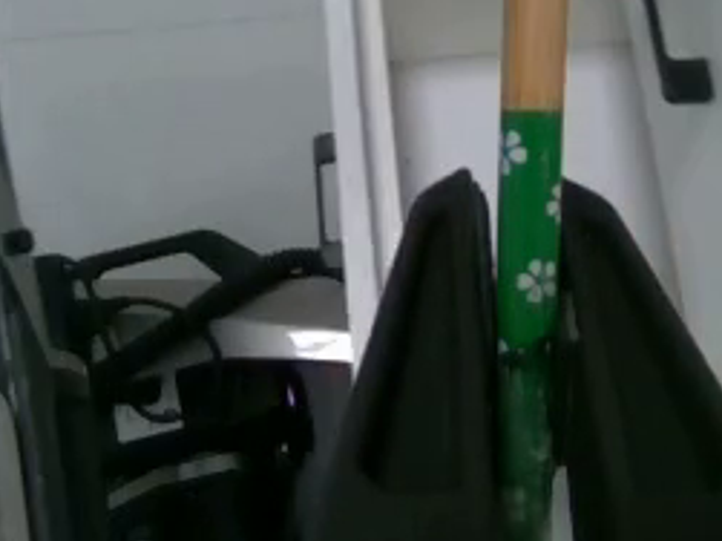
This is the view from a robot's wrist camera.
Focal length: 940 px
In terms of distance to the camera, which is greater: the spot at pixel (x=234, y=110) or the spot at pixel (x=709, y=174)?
spot at pixel (x=234, y=110)
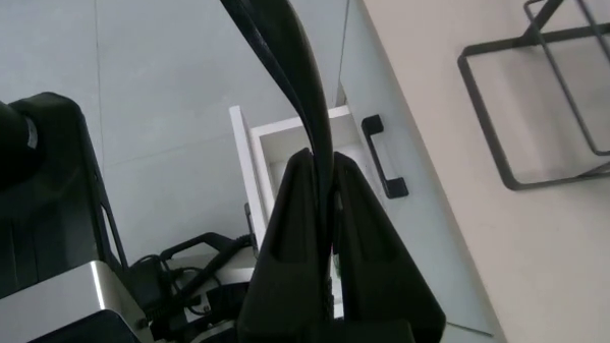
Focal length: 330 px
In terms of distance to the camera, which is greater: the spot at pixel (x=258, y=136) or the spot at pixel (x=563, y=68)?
spot at pixel (x=258, y=136)
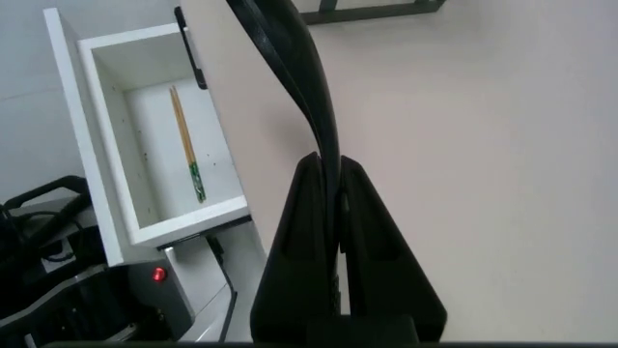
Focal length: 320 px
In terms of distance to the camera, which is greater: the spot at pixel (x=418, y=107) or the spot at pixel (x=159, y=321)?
spot at pixel (x=159, y=321)
